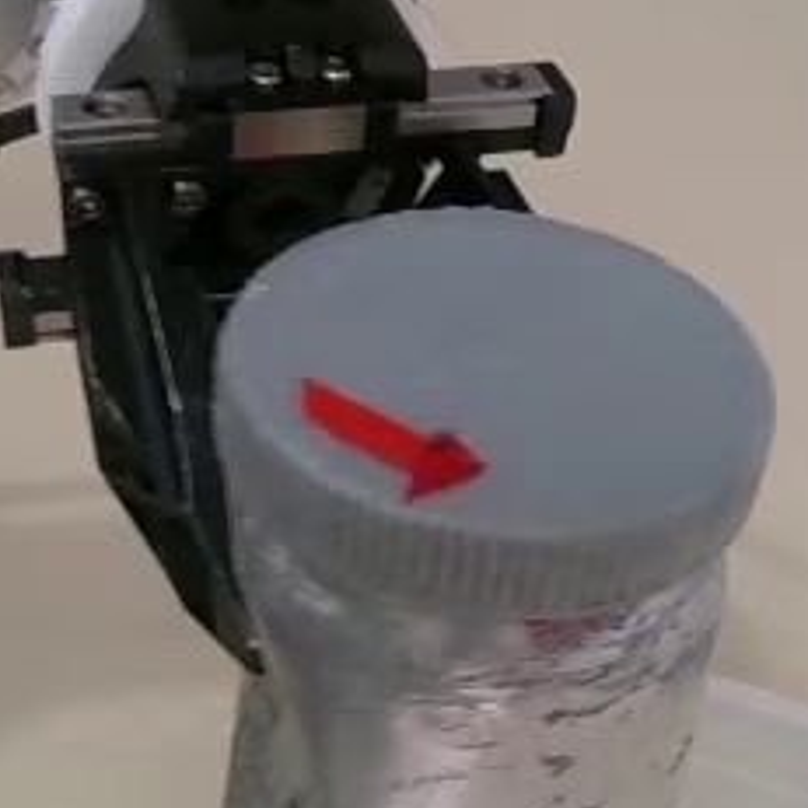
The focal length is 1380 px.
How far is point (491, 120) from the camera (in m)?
0.199
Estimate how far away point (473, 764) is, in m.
0.123
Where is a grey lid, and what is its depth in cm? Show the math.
Location: (603, 386)
Opposite edges: (218, 412), (771, 412)
Span in pixels = 771 - 218 = 553 px
True span ≈ 4.7 cm
Distance from the camera = focal length · true span / span in pixels = 1380 · 4.7 / 553 = 11.7 cm
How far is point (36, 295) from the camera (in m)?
0.218
